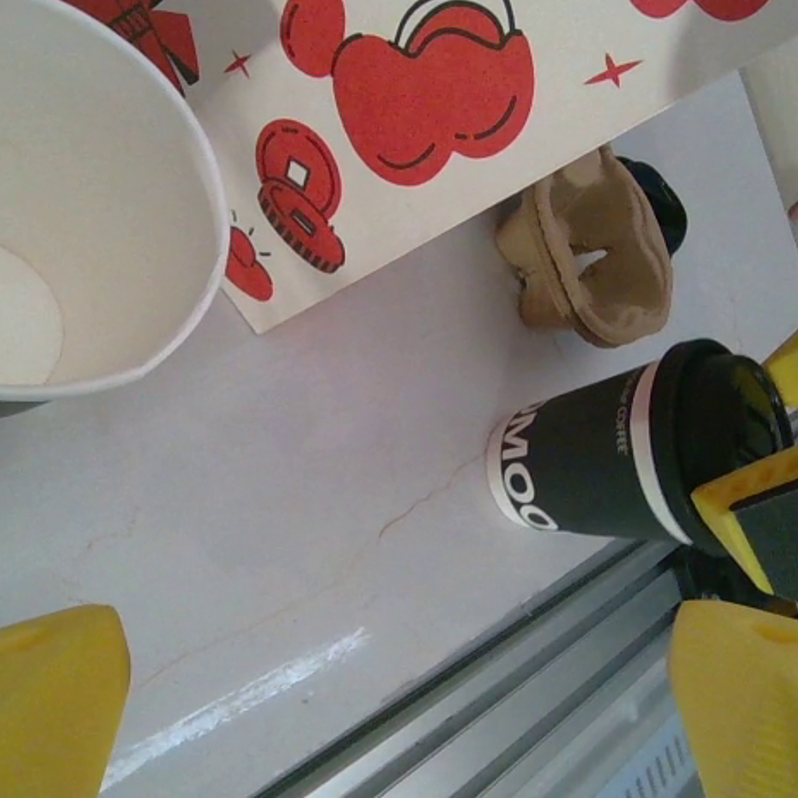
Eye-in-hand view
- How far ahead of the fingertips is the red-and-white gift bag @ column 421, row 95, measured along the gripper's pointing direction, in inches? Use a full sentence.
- Depth-wise, along the approach, the red-and-white gift bag @ column 421, row 95 lies in front of the fingers by 5 inches.
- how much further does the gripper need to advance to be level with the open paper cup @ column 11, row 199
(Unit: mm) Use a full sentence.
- Along where the gripper points, the separation between its tips and the open paper cup @ column 11, row 199 is 130 millimetres.
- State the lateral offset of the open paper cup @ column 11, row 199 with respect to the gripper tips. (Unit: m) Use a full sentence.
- The sideways correction needed to align the end effector with the open paper cup @ column 11, row 199 is 0.11 metres left.
